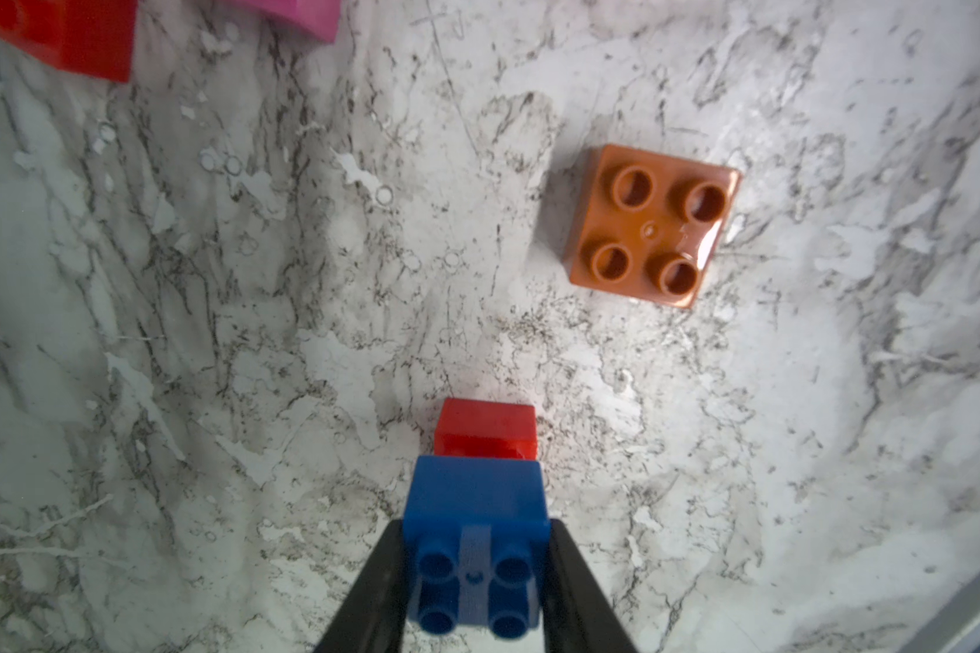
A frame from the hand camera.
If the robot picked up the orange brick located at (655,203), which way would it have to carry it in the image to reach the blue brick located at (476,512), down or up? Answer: down
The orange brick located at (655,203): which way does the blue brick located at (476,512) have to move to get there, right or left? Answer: right
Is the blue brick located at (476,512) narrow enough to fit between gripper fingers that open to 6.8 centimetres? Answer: yes
